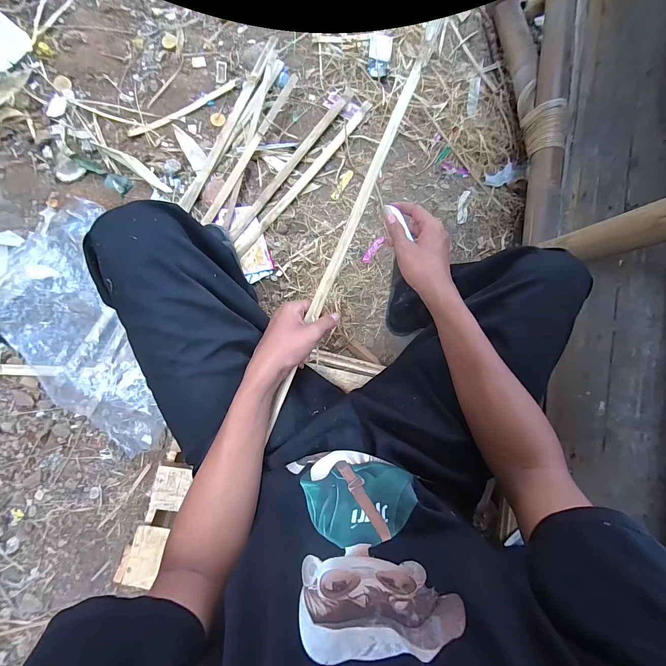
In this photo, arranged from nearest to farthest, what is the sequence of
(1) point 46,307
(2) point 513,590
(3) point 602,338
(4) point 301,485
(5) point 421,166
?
(2) point 513,590
(4) point 301,485
(3) point 602,338
(1) point 46,307
(5) point 421,166

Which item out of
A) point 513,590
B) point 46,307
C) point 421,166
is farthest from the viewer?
point 421,166

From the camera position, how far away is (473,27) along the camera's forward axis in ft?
2.926

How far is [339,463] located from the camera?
0.343 metres

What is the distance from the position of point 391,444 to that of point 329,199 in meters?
0.693

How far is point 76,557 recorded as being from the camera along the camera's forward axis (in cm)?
77.4

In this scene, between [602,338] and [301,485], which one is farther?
[602,338]

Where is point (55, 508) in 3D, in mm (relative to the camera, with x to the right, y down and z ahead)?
(-673, 426, 772)

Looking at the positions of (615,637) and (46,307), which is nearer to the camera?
(615,637)

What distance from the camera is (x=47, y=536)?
0.766 meters

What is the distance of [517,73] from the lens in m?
0.751

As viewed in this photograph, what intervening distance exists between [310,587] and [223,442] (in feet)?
0.522

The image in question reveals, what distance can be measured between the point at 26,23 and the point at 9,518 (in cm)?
117.6

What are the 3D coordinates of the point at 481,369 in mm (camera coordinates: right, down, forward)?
(166, 41, 357)

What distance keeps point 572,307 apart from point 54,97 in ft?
3.851

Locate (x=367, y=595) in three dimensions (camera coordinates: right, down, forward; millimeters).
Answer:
(25, 191, 232)

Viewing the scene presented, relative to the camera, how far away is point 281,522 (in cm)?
29.2

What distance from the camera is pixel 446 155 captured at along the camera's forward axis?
0.890 metres

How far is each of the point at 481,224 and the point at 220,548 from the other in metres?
0.942

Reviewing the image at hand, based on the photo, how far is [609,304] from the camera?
63.8cm

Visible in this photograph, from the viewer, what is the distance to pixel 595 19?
2.128ft

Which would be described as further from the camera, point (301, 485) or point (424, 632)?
point (301, 485)

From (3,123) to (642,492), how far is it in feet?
5.258
